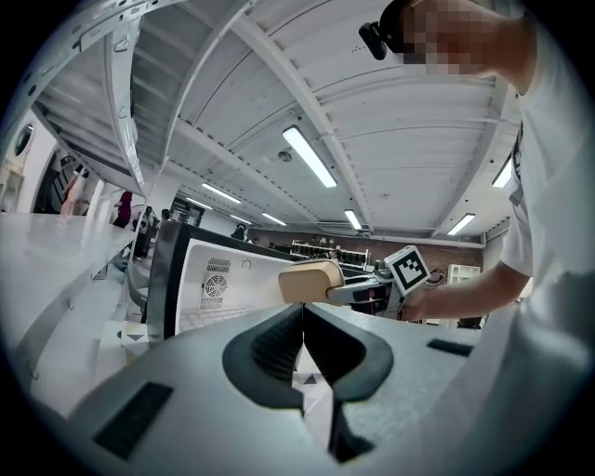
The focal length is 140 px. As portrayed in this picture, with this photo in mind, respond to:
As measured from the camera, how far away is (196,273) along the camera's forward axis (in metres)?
0.390

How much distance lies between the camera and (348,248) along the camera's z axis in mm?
4625

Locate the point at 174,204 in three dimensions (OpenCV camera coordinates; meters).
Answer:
(-4.006, -0.995, 3.594)

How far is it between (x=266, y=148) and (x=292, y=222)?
294.3 cm

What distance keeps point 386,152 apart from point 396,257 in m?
2.114

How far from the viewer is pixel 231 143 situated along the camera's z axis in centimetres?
209.9

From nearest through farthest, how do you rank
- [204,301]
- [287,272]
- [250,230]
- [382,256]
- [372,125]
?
[287,272]
[204,301]
[372,125]
[382,256]
[250,230]

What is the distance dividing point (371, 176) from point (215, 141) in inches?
113.33

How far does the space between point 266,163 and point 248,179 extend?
97.3 cm

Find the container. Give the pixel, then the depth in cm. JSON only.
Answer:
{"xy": [310, 281], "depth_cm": 29.1}

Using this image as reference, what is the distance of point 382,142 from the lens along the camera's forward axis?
4.817 feet

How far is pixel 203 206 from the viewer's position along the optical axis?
3.994m

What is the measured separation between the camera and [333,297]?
0.264 metres

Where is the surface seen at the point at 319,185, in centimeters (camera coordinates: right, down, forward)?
(44.0, -108.6, 290.3)

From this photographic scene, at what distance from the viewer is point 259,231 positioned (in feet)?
16.219

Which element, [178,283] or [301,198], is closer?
[178,283]

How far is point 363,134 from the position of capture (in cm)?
145.3

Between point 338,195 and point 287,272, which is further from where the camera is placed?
point 338,195
